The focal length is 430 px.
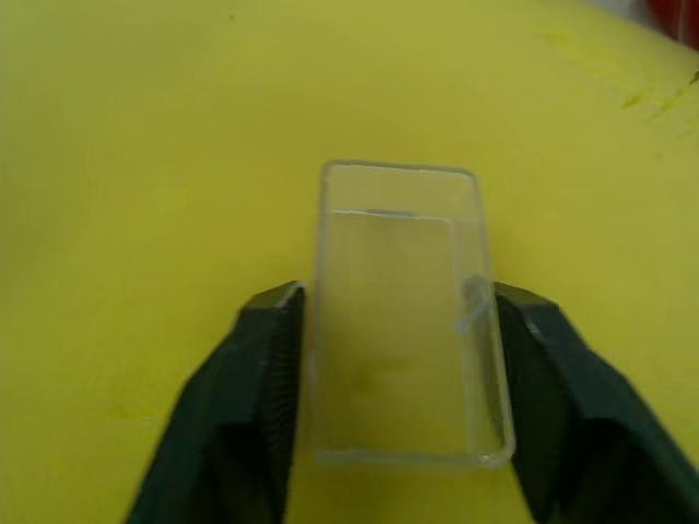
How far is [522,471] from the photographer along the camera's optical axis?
7.2 centimetres

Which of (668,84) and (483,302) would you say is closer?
(483,302)

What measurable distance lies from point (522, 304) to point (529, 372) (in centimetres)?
1.3

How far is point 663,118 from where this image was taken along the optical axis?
0.491 ft

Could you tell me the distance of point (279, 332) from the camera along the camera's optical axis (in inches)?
2.90

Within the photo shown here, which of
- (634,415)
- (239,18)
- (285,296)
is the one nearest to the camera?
(634,415)

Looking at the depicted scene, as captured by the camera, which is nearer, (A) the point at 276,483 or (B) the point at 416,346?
(A) the point at 276,483

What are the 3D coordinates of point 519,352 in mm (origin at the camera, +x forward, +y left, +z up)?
(75, -30, -16)

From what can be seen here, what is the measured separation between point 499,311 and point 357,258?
3.6 centimetres

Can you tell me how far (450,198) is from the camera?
0.12 meters

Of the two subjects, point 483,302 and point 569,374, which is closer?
point 569,374

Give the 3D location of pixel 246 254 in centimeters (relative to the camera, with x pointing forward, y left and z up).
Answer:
(10.8, 2.6, 0.1)

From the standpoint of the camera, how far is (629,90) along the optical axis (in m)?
0.16

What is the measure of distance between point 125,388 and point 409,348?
0.201 feet

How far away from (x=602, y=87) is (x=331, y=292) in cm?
13.1

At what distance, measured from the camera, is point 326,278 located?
0.10 meters

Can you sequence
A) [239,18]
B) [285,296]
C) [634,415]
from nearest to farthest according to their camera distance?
[634,415], [285,296], [239,18]

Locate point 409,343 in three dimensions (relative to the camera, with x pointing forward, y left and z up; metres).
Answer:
(0.096, -0.014, -0.019)

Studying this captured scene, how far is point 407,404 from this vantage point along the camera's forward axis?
0.286 ft

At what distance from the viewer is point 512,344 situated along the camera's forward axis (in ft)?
0.26

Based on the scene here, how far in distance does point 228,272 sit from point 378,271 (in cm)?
3.7

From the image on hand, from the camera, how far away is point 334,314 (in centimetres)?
9.8

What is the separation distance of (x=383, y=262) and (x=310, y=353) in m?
0.03
